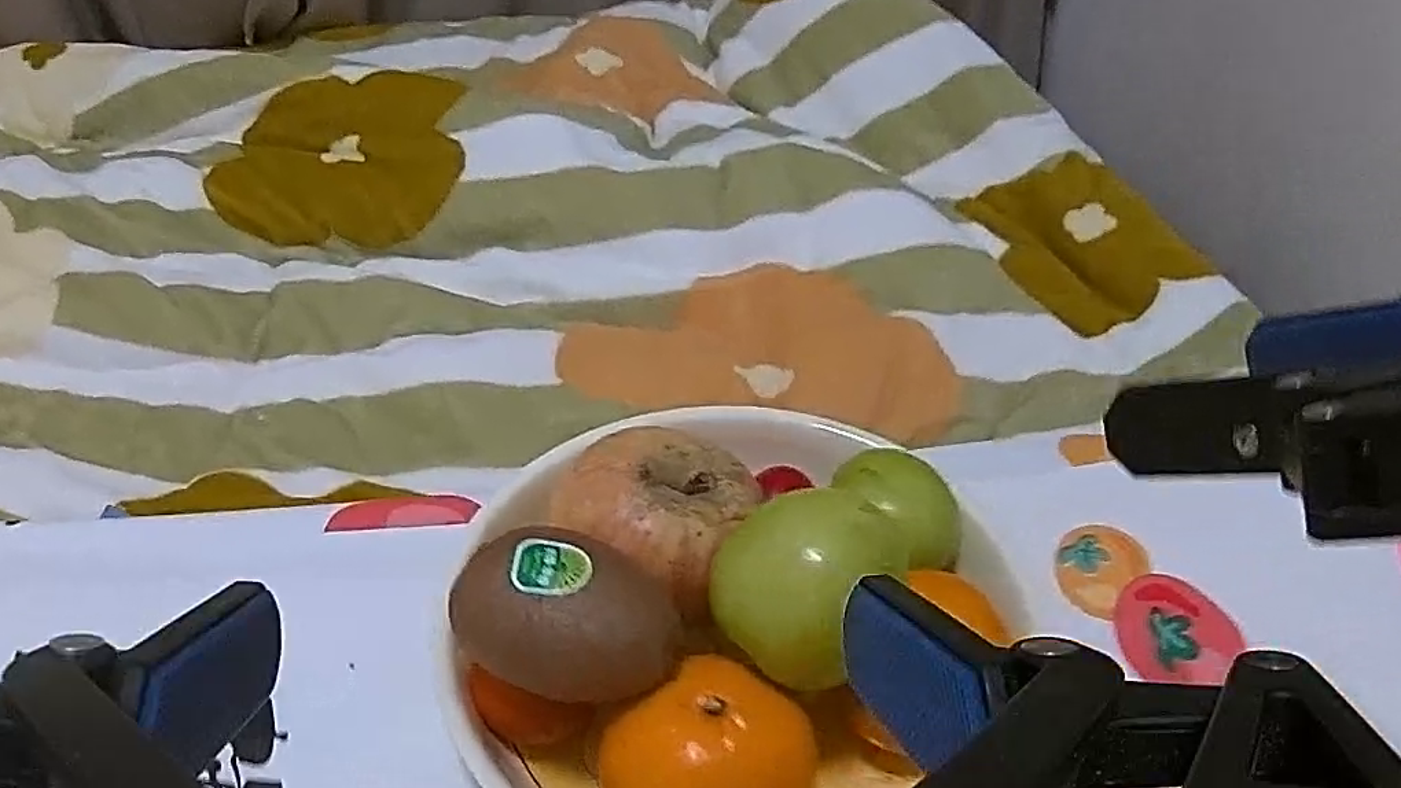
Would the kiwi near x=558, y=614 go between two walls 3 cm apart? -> no
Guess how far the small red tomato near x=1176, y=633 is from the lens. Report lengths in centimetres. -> about 33.4 cm
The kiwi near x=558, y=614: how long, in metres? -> about 0.064 m
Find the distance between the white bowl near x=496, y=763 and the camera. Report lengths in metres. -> about 0.281 m
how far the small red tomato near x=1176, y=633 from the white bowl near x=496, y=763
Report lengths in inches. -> about 10.3 in
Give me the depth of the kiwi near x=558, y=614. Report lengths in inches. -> about 10.5 in
